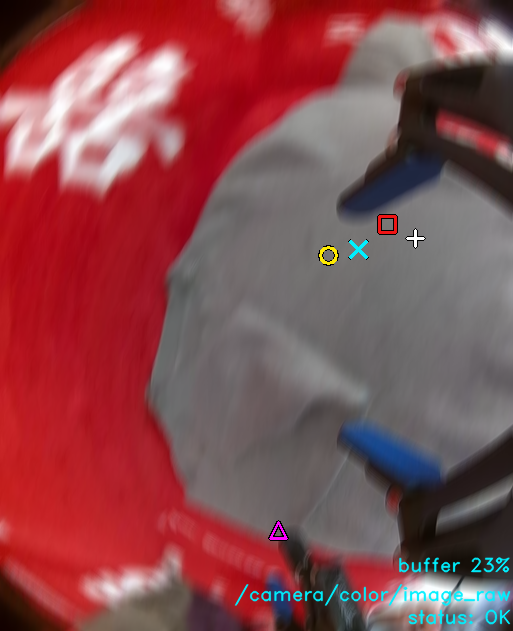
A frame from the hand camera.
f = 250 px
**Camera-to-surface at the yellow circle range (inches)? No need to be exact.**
8in.

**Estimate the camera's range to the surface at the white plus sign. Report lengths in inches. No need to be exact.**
6in.

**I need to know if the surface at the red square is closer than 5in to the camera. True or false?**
False.

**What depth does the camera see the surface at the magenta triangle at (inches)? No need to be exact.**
7in.

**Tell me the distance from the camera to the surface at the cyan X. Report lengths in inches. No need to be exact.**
7in.

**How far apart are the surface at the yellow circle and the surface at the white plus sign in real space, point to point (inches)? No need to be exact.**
3in.

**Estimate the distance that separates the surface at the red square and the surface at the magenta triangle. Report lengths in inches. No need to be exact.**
12in.

